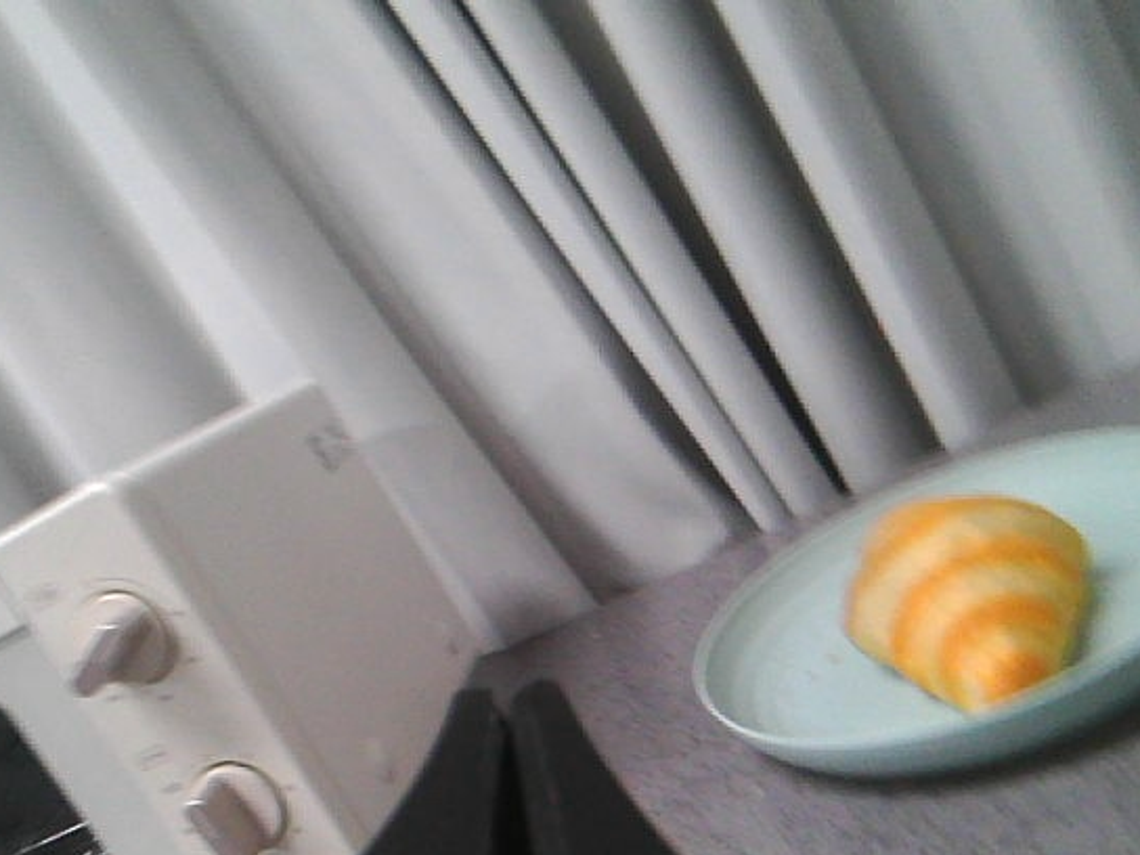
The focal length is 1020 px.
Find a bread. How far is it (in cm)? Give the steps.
Location: (971, 596)
Opposite edges: (862, 552), (1078, 638)
Span in pixels = √((1078 − 862)² + (638 − 552)²) = 232 px
Actual span ≈ 8.1 cm
Depth = focal length × actual span ÷ span in pixels = 1020 × 8.1 ÷ 232 = 35.6 cm
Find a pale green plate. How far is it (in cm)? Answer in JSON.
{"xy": [782, 705], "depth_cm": 40.7}
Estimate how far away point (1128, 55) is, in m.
0.54
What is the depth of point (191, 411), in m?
0.68
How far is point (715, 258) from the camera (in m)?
0.60
